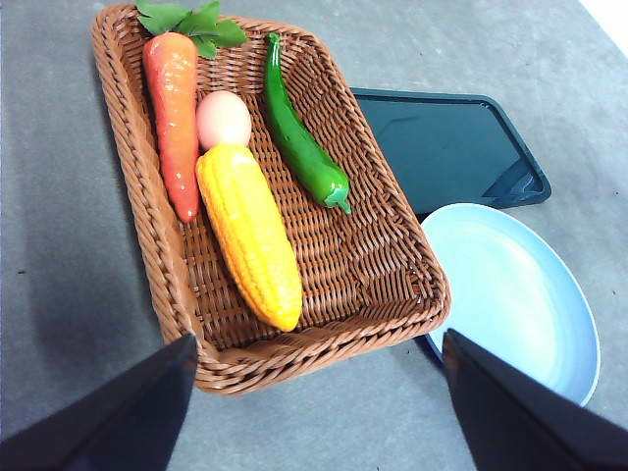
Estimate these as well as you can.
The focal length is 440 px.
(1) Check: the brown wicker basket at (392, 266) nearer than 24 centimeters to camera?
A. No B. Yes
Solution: A
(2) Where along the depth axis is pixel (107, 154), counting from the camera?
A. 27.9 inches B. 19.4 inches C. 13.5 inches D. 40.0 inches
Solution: C
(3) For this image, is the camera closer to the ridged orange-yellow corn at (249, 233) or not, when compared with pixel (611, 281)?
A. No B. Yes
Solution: B
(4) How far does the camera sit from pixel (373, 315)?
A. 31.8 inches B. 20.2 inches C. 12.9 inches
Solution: C
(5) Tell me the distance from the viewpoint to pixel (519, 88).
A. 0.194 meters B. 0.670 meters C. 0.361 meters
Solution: B
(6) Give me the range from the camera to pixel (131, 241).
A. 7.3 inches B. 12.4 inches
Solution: B
